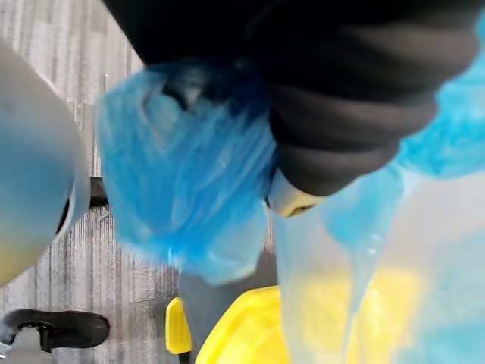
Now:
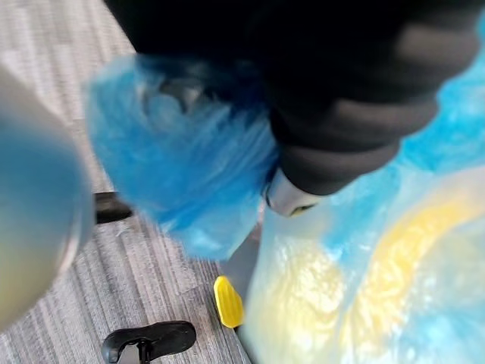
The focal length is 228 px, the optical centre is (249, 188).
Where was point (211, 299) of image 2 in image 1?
[163, 315]
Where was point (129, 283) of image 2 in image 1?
[85, 278]
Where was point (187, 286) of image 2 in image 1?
[143, 295]
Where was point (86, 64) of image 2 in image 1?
[113, 56]
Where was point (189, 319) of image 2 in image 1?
[136, 330]
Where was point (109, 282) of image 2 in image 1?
[66, 271]
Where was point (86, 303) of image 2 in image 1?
[35, 287]
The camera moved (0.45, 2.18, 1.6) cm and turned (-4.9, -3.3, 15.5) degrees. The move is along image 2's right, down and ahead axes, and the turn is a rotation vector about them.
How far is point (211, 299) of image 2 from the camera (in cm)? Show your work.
Match in image 1: (163, 315)
Lens distortion: small
With the camera's turn undone = (163, 315) rotated by (4.9, 3.3, -15.5) degrees = (213, 304)
Disparity in y = 304 - 299 = 5 px, too small to triangulate
Estimated depth ~ 61.1 cm
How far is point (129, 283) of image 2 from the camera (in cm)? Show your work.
Match in image 1: (85, 278)
Lens distortion: small
With the camera's turn undone = (85, 278) rotated by (4.9, 3.3, -15.5) degrees = (134, 289)
Disparity in y = 289 - 283 = 6 px, too small to triangulate
Estimated depth ~ 56.4 cm
